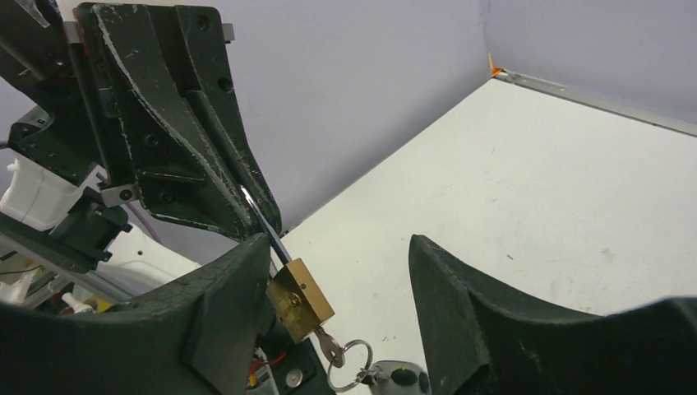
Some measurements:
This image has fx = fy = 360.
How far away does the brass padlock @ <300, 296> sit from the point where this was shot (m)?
~0.134 meters
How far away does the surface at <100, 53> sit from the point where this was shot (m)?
~0.158 meters
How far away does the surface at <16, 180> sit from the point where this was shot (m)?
~0.357 meters
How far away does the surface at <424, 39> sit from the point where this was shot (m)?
~0.820 meters
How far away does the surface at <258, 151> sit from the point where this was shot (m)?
~0.763 meters
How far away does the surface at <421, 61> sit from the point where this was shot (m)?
~0.842 meters
